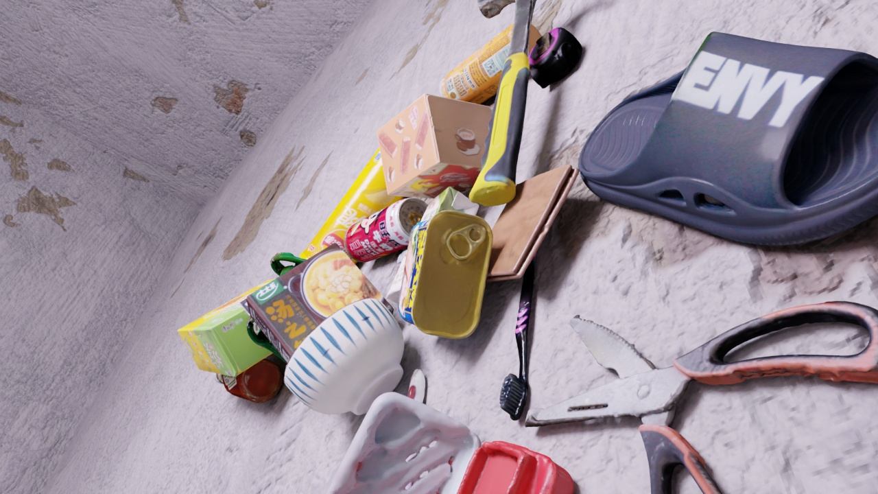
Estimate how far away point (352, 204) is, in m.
0.82
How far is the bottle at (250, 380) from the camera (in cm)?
90.0
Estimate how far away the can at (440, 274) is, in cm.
54.5
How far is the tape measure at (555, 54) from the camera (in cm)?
68.3
